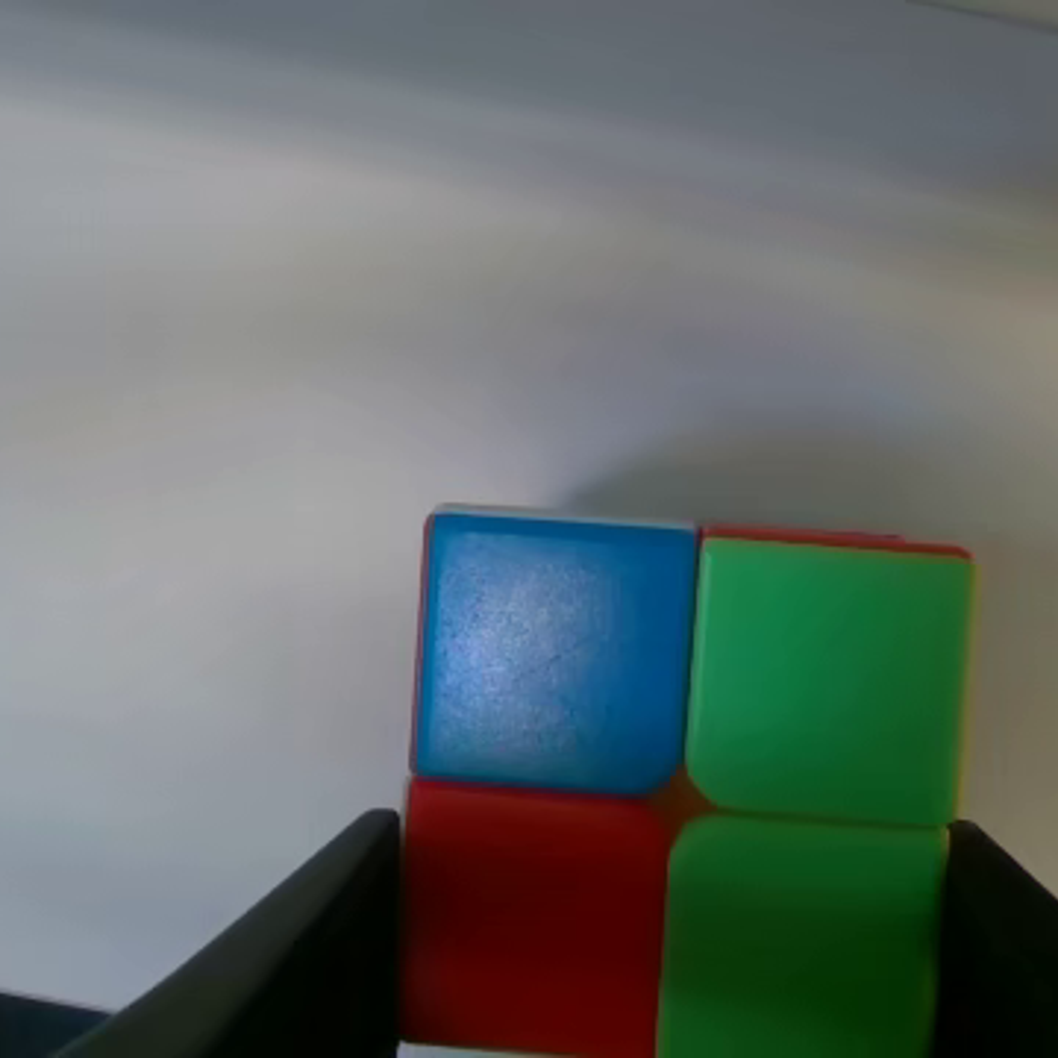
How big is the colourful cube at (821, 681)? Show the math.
Actual span ≈ 2.5 cm
Endpoints: (691, 672), (964, 691)
Span in pixels = √((964 - 691)² + (691 - 672)²) = 274 px
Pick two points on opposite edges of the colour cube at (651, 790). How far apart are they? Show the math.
Actual span ≈ 5.1 cm
Endpoints: (415, 774), (954, 812)
Span in pixels = √((954 - 415)² + (812 - 774)²) = 540 px
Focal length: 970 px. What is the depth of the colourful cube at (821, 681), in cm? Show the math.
Distance from the camera = focal length · actual span / span in pixels = 970 · 2.5 / 274 = 8.9 cm
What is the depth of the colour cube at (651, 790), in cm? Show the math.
Distance from the camera = focal length · actual span / span in pixels = 970 · 5.1 / 540 = 9.2 cm
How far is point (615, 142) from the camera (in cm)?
18.4
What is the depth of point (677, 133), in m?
0.186
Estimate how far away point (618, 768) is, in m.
0.090
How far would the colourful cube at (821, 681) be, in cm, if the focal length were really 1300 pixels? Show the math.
Distance from the camera = focal length · actual span / span in pixels = 1300 · 2.5 / 274 = 11.9 cm
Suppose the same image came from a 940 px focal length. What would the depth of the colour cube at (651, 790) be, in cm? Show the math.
Distance from the camera = focal length · actual span / span in pixels = 940 · 5.1 / 540 = 8.9 cm
